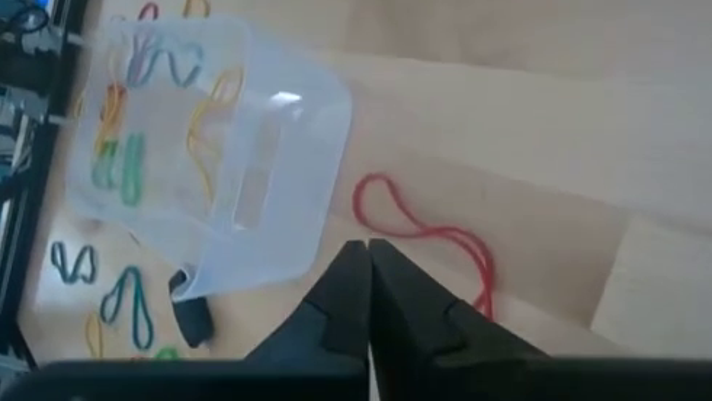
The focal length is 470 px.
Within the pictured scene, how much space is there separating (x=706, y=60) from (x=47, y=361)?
660 millimetres

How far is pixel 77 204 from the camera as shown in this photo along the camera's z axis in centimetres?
53.1

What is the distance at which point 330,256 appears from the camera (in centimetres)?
26.8

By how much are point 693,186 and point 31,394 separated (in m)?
0.19

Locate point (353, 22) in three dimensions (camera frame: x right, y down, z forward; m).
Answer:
(-0.002, -0.105, 0.276)

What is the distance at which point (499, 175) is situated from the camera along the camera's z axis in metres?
0.21

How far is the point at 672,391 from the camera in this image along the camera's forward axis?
36 millimetres

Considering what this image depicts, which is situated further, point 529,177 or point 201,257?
point 201,257

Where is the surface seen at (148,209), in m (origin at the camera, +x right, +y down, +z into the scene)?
(-0.187, 0.008, 0.414)

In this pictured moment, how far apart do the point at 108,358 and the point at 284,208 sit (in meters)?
0.28

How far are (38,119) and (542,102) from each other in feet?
2.08

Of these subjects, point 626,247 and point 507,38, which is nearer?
point 626,247

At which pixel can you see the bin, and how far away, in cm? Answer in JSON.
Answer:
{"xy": [253, 189], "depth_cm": 31.7}

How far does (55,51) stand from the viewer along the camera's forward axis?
57.5 centimetres

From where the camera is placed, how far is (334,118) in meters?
0.28

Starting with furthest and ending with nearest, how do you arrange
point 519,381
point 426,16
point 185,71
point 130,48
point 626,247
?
point 130,48
point 185,71
point 426,16
point 626,247
point 519,381

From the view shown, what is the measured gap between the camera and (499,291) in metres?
0.20

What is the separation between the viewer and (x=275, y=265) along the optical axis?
296 mm

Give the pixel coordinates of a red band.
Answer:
(445,230)
